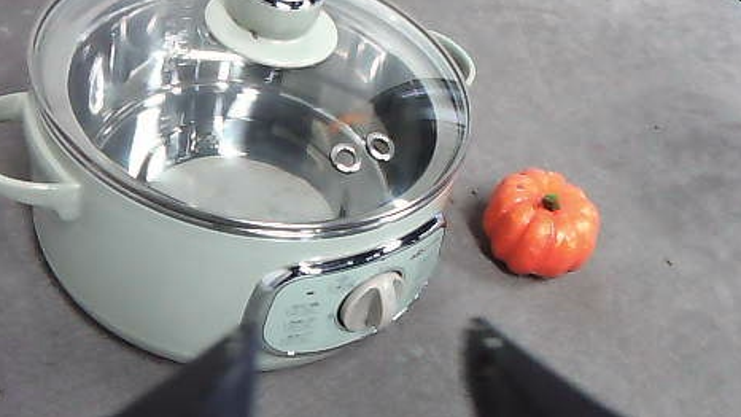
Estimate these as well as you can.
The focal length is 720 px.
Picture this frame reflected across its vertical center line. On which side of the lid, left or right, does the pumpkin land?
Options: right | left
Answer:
left
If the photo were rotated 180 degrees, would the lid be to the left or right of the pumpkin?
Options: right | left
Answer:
right
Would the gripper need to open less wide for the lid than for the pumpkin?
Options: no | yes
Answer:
no
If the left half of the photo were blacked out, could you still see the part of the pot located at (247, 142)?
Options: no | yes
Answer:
no
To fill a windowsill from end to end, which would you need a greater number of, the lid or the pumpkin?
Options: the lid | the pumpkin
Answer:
the pumpkin
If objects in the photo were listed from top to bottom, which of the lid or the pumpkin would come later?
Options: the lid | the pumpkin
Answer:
the pumpkin
